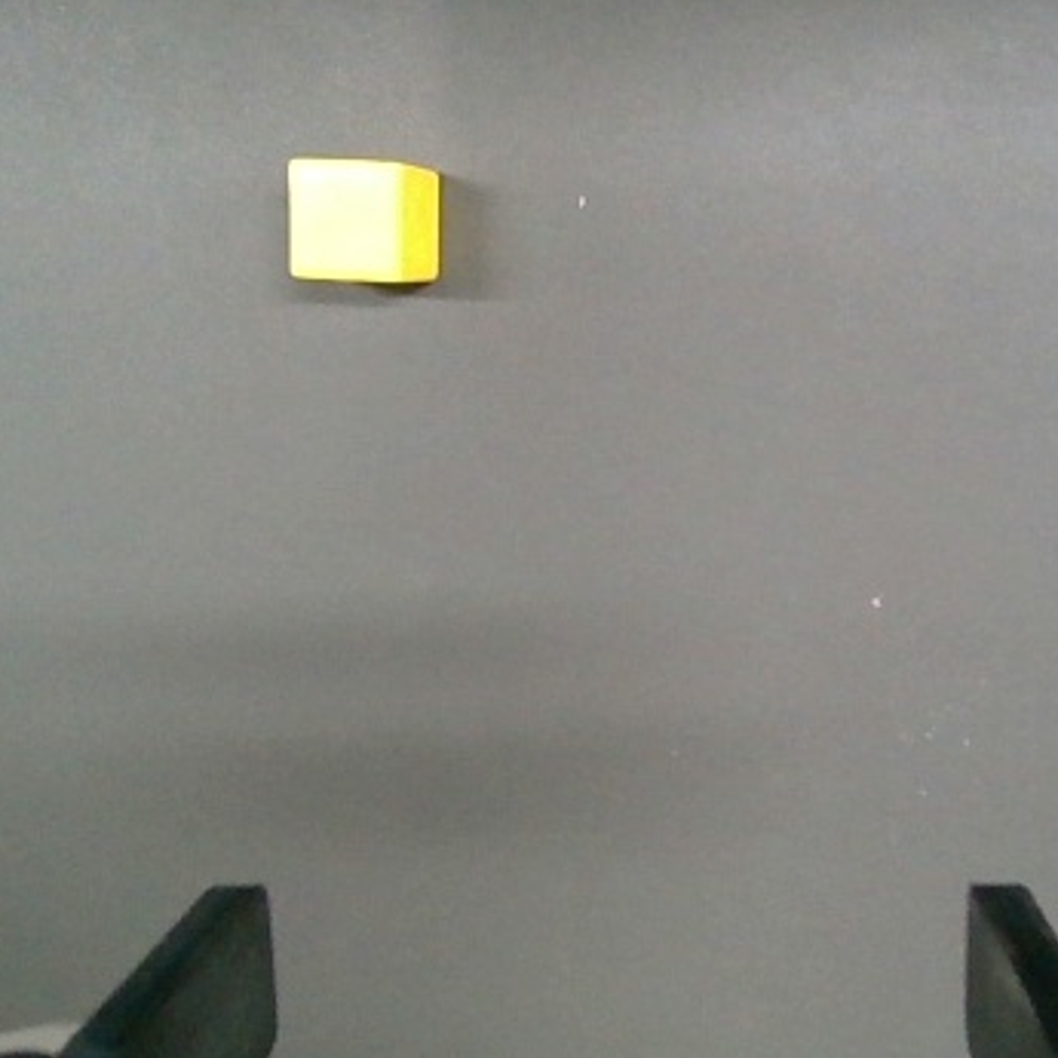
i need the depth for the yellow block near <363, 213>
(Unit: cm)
49.9 cm
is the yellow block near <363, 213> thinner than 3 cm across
no
